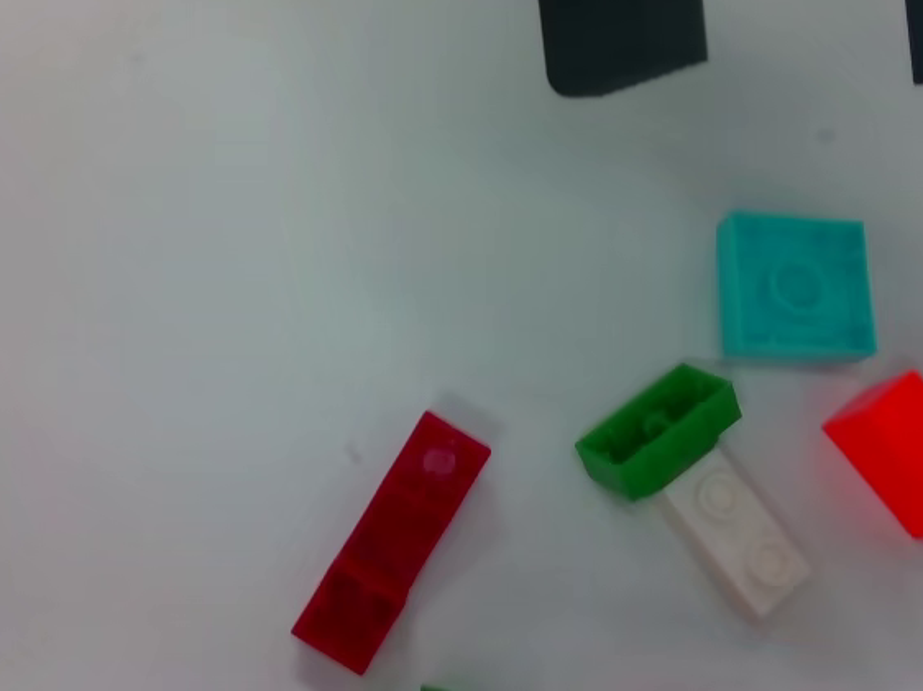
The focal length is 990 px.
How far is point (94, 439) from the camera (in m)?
0.196
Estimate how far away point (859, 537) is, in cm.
21.8
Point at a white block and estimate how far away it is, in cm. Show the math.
Position in the image: (736, 534)
Endpoints: (685, 473), (785, 596)
Span in the image = sqrt((785 - 685)^2 + (596 - 473)^2) = 159 px
Actual span ≈ 3.1 cm
Depth = focal length * actual span / span in the image = 990 * 3.1 / 159 = 19.3 cm
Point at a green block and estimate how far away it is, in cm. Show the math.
Position in the image: (659, 429)
Endpoints: (597, 480), (728, 382)
Span in the image = sqrt((728 - 597)^2 + (480 - 382)^2) = 164 px
Actual span ≈ 3.4 cm
Depth = focal length * actual span / span in the image = 990 * 3.4 / 164 = 20.5 cm
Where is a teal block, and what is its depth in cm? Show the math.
Position in the image: (790, 286)
Endpoints: (718, 287), (869, 287)
Span in the image = 869 - 718 = 151 px
Actual span ≈ 3.3 cm
Depth = focal length * actual span / span in the image = 990 * 3.3 / 151 = 21.6 cm
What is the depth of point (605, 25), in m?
0.119
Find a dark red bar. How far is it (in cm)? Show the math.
Position in the image: (393, 540)
Endpoints: (325, 656), (460, 431)
Span in the image = sqrt((460 - 325)^2 + (656 - 431)^2) = 262 px
Actual span ≈ 4.8 cm
Depth = focal length * actual span / span in the image = 990 * 4.8 / 262 = 18.1 cm
